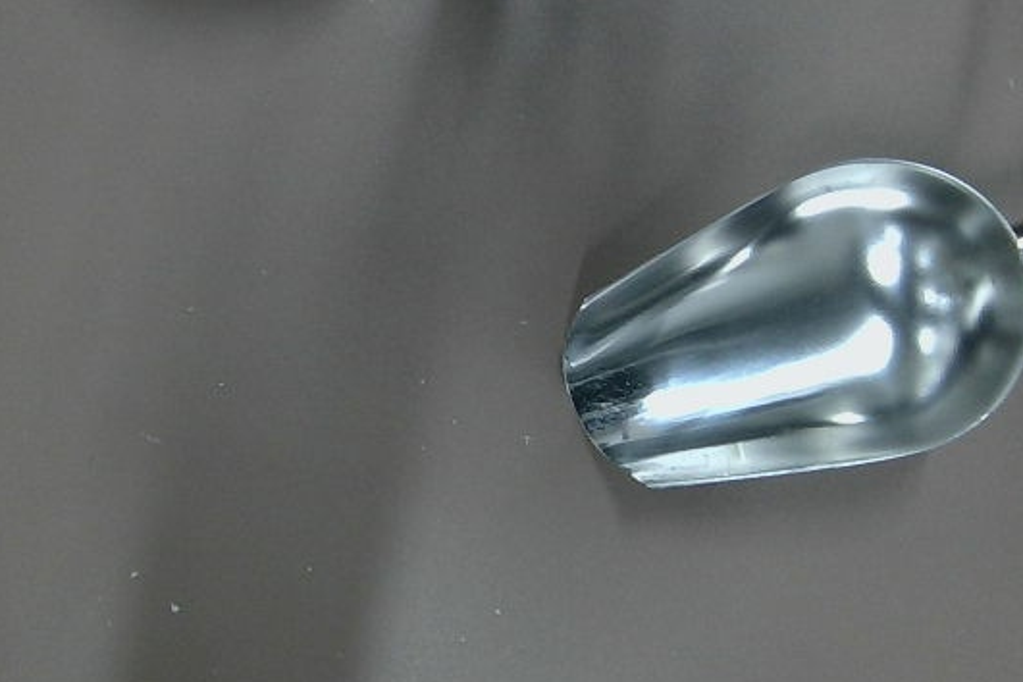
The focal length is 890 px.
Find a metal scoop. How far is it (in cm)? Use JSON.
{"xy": [842, 324], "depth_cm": 30.1}
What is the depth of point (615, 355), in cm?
31.7
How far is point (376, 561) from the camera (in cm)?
32.4
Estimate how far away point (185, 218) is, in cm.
33.5
